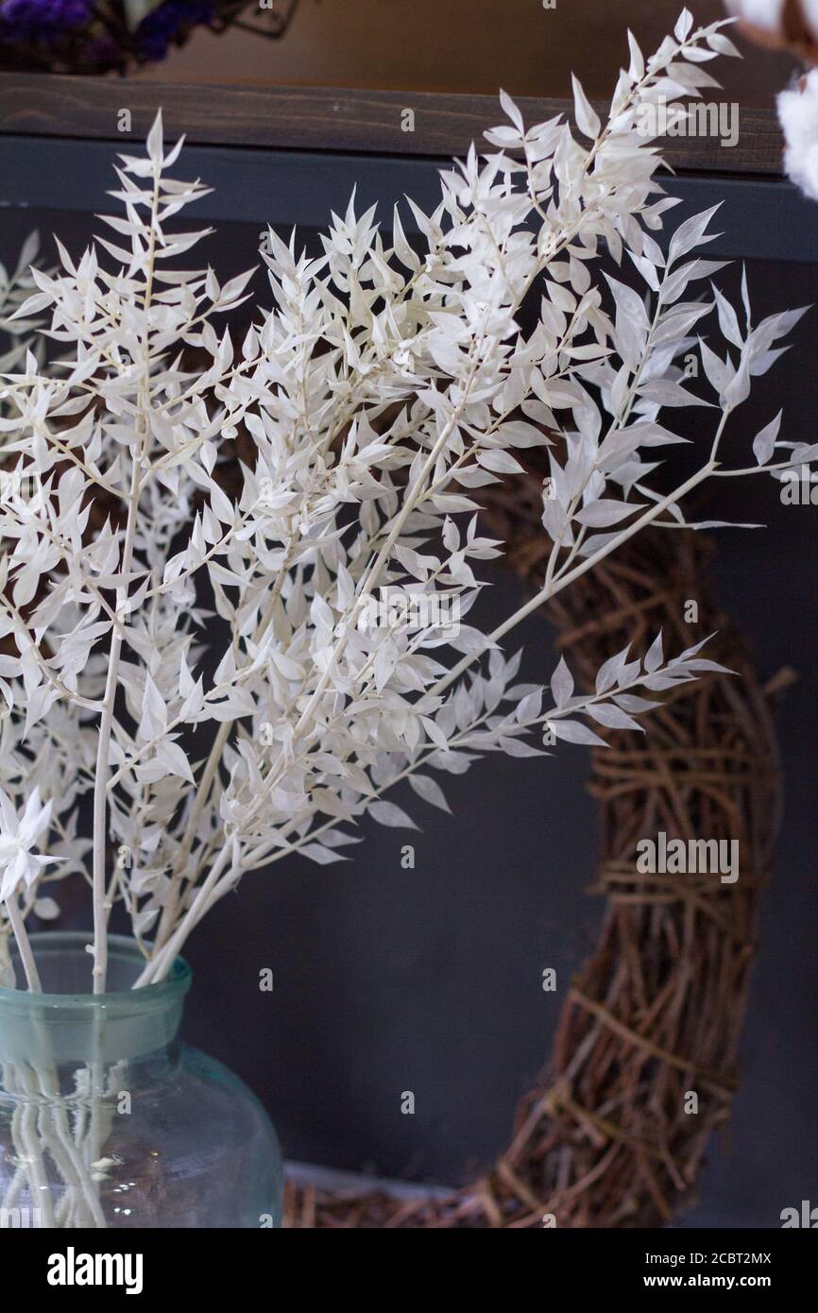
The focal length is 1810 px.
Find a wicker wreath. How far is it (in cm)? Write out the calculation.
Location: (647, 922)
Edges: (579, 1226), (700, 538)
Size in the image = sqrt((700 - 579)^2 + (1226 - 538)^2) = 699 px
Real size: about 34.0 cm
Depth = focal length * real size / size in the image = 1810 * 34.0 / 699 = 88.0 cm
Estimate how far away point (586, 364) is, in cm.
68.2
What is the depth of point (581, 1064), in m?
0.89
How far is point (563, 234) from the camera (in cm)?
64.8
